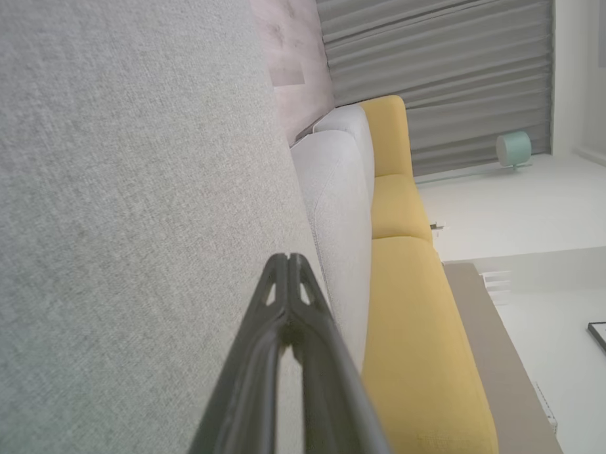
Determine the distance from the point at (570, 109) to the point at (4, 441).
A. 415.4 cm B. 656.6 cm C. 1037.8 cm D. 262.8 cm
A.

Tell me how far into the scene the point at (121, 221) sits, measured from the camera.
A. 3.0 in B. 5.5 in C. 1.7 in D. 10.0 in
B.

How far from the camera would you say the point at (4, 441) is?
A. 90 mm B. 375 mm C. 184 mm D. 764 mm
A.

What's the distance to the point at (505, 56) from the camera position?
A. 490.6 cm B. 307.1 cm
B.

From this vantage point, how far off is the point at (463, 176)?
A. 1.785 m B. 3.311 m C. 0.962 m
B.

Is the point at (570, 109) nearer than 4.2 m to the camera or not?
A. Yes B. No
A.

